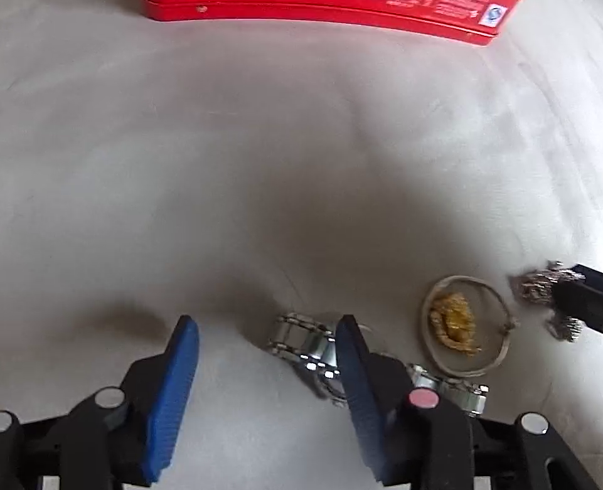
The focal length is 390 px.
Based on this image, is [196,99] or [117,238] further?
[196,99]

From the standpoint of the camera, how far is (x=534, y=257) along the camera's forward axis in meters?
0.180

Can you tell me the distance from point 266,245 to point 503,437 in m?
0.108

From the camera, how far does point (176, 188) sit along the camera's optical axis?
0.150 meters

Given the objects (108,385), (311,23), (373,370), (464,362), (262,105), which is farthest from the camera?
(311,23)

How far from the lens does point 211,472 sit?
117 mm

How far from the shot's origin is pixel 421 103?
0.197 meters

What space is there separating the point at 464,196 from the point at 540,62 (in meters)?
0.195

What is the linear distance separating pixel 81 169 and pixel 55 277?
4.8cm

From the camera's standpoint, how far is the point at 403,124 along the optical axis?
18.8 cm

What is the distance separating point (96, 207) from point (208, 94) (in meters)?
0.075

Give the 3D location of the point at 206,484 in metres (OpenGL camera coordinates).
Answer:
(-0.032, -0.085, -0.115)

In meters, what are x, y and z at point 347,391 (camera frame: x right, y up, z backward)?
(0.013, -0.040, -0.101)

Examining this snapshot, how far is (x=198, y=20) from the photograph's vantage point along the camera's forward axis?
0.612 feet

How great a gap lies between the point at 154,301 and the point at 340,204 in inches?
3.37

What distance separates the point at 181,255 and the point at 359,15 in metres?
0.179

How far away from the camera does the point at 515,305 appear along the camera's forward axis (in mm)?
167

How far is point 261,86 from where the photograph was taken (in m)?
0.177

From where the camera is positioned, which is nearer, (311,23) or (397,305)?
(397,305)

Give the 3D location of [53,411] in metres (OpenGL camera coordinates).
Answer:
(-0.089, -0.062, -0.110)

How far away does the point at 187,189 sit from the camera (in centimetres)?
15.1

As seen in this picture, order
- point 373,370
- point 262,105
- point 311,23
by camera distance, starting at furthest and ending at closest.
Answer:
point 311,23
point 262,105
point 373,370

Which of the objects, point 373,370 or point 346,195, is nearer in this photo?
point 373,370
